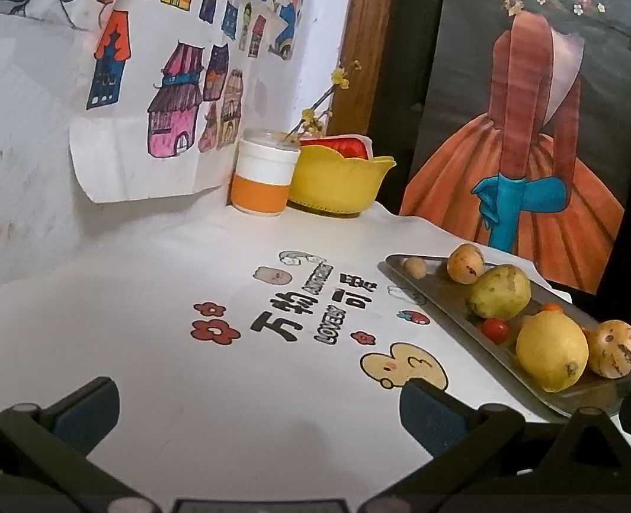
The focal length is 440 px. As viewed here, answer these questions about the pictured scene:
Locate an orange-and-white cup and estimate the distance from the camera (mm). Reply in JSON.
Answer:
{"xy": [263, 181], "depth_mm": 564}

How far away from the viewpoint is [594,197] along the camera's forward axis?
3.126 feet

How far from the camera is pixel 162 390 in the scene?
194 mm

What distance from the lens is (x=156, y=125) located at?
366 millimetres

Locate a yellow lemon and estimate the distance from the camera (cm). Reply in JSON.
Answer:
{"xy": [552, 350], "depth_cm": 26.1}

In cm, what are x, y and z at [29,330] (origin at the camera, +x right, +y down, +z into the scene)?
(-15.5, 3.9, 20.0)

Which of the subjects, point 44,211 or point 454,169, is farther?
point 454,169

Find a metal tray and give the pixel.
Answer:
(439, 288)

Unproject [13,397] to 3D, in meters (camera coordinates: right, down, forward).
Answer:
(-0.130, 0.061, 0.151)

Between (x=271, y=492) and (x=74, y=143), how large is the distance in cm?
26.2

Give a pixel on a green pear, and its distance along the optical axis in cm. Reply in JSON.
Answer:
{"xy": [499, 291], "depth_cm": 37.9}

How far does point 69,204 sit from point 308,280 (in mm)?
212

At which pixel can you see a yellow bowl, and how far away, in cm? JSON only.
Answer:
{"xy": [342, 181], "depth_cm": 63.1}

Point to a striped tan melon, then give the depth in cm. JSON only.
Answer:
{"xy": [614, 349], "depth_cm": 29.5}

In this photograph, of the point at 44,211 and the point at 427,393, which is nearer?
the point at 427,393

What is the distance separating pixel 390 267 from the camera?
49.0 centimetres

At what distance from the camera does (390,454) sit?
19.2 centimetres

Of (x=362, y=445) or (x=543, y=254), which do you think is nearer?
(x=362, y=445)

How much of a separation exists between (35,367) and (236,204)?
426 mm

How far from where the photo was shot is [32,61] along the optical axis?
21.2 centimetres

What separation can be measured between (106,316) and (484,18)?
1.038 meters

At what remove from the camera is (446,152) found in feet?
3.257

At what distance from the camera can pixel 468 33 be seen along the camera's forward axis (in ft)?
2.970
